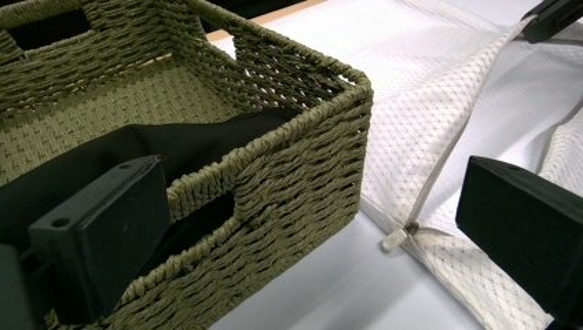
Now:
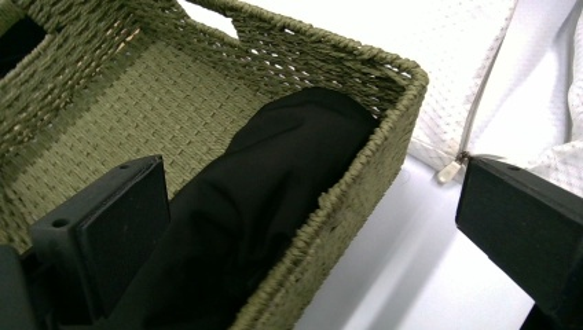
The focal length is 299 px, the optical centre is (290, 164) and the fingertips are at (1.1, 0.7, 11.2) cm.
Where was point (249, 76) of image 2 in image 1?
[241, 102]
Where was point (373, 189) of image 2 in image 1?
[310, 214]
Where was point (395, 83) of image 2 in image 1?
[342, 90]
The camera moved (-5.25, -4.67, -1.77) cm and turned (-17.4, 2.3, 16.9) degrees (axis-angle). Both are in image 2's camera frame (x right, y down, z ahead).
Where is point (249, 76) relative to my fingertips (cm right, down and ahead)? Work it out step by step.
Same point in image 1: (241, 102)
Lens distortion: small
With the camera's turn undone = (241, 102) rotated by (17.4, -2.3, -16.9) degrees = (190, 20)
Parallax in x = 190 − 249 = -59 px
Pixels from centre = 190 − 290 = -100 px
Depth = (focal length × move right − pixels from centre × move ahead) ÷ parallax = (299 × (-5.25) − (-100) × (-1.77)) ÷ (-59) = (-1569.75 − 177) ÷ (-59) = -1746.75 ÷ (-59) = 29.6 cm
Right of the camera = (x − centre x) × depth ÷ focal length = (249 − 290) × 29.6 ÷ 299 = -4.1 cm
Down from the camera = (y − centre y) × depth ÷ focal length = (76 − 164) × 29.6 ÷ 299 = -8.7 cm
Offset = (right, down, depth) − fingertips = (-4.1, -8.7, 29.6) − (1.1, 0.7, 11.2) = (-5.2, -9.4, 18.4) cm
Between the fingers? no
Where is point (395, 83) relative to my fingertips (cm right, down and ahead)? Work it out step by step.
Same point in image 1: (342, 90)
Lens distortion: small
With the camera's turn undone = (342, 90) rotated by (17.4, -2.3, -16.9) degrees = (295, -28)
Parallax in y = -28 − 83 = -111 px
Pixels from centre = -28 − 164 = -192 px
Depth = (focal length × move down − pixels from centre × move ahead) ÷ parallax = (299 × (-4.67) − (-192) × (-1.77)) ÷ (-111) = (-1396.33 − 339.84) ÷ (-111) = -1736.17 ÷ (-111) = 15.6 cm
Right of the camera = (x − centre x) × depth ÷ focal length = (395 − 290) × 15.6 ÷ 299 = 5.5 cm
Down from the camera = (y − centre y) × depth ÷ focal length = (83 − 164) × 15.6 ÷ 299 = -4.2 cm
Offset = (right, down, depth) − fingertips = (5.5, -4.2, 15.6) − (1.1, 0.7, 11.2) = (4.4, -4.9, 4.4) cm
Between the fingers? no
